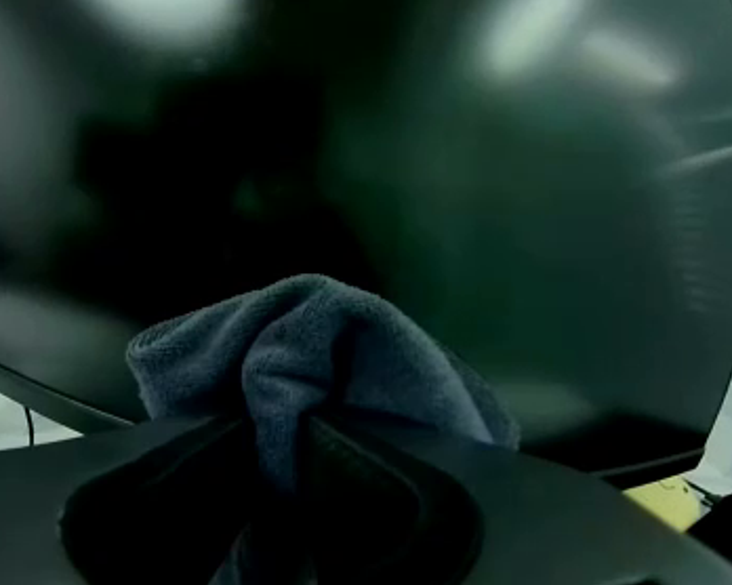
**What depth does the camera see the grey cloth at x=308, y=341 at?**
9.5 centimetres

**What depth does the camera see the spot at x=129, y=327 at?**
11.1 centimetres

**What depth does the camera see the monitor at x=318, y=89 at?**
10.1 centimetres

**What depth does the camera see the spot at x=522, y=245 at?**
12.6 centimetres

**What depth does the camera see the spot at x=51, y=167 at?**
8.8 centimetres

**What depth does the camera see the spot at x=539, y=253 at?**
12.8 centimetres

